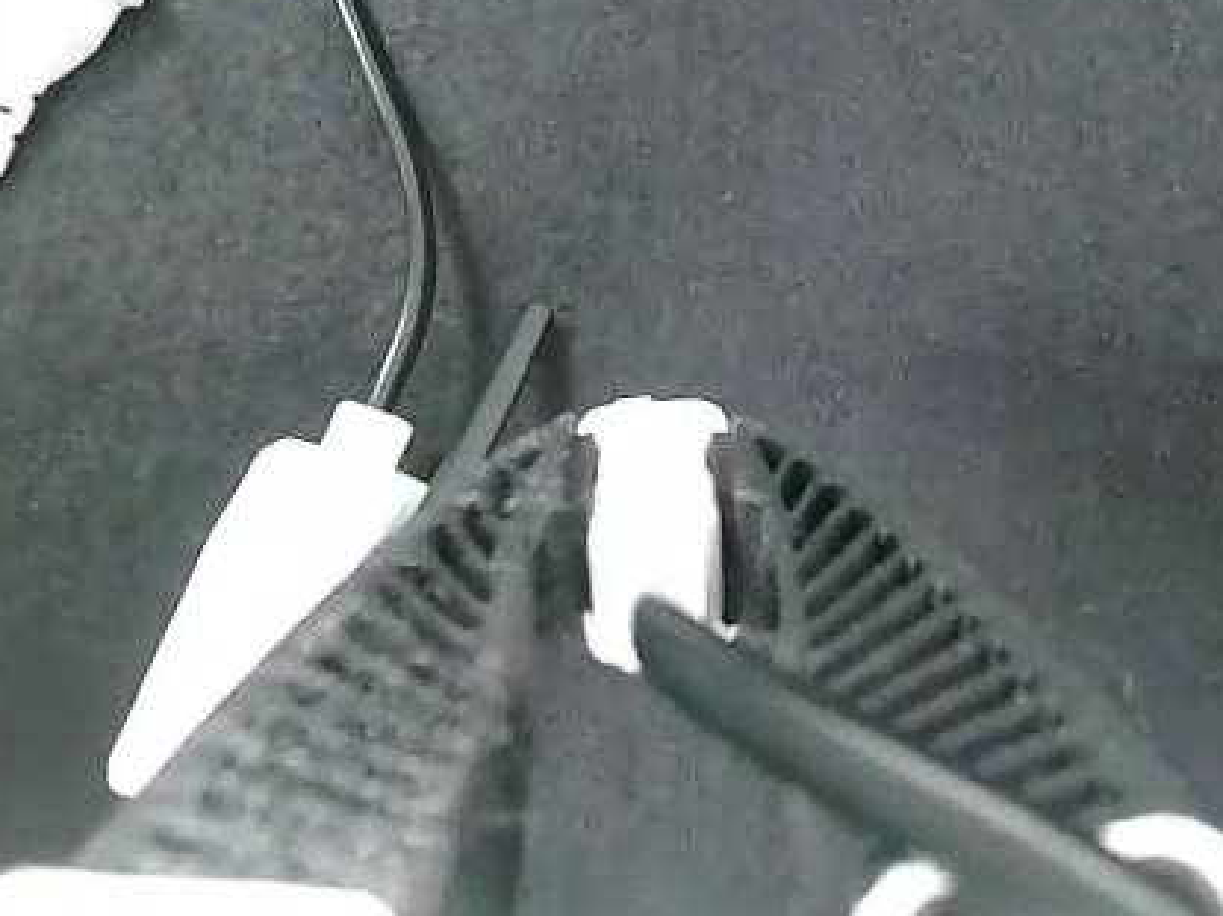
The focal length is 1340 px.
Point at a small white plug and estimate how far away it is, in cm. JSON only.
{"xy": [649, 519], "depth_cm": 12.1}
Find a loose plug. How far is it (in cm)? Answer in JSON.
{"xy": [45, 4], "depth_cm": 21.0}
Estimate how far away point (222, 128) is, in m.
0.213
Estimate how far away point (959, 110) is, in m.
0.210
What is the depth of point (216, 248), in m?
0.209
